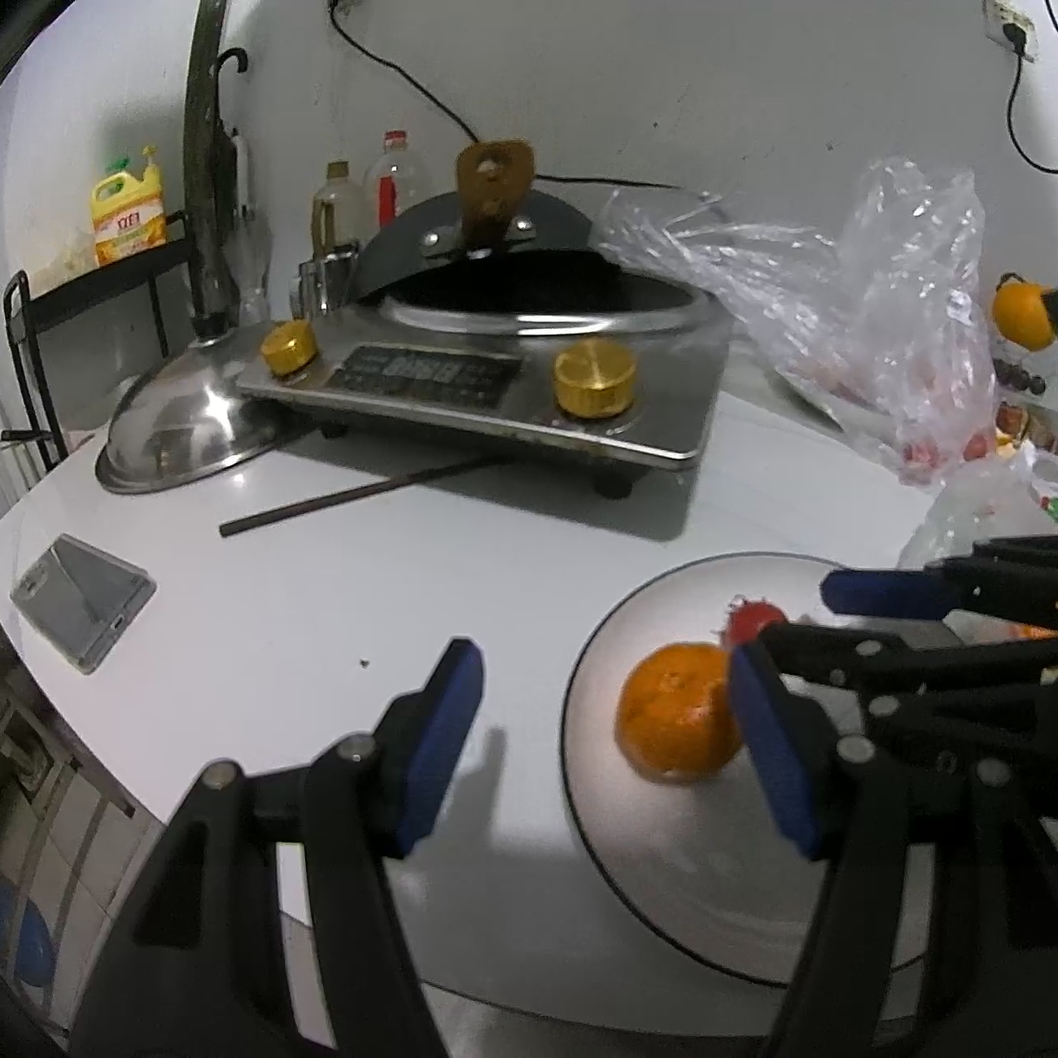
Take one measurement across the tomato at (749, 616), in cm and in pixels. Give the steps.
Physical size ≈ 2.3 cm
Opposite edges: (722, 631), (773, 604)
Size in pixels = √((773 − 722)² + (631 − 604)²) = 58 px
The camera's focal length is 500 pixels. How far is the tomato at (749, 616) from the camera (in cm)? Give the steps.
Depth = focal length × physical size / size in pixels = 500 × 2.3 / 58 = 19.8 cm
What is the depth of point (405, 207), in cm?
53.3
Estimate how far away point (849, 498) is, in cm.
32.2
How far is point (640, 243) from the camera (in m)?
0.378
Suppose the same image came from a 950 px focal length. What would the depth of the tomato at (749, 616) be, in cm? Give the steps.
Depth = focal length × physical size / size in pixels = 950 × 2.3 / 58 = 37.7 cm
